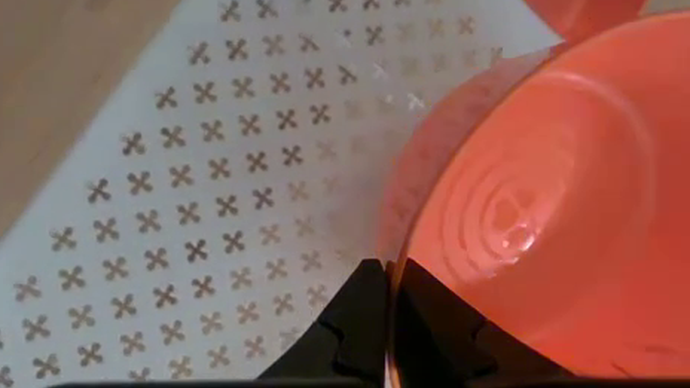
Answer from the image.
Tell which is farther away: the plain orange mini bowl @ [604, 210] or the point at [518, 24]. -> the point at [518, 24]
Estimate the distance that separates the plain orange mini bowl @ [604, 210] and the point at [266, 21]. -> 4.8 in
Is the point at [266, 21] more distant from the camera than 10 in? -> no
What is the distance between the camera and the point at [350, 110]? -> 6.3 in
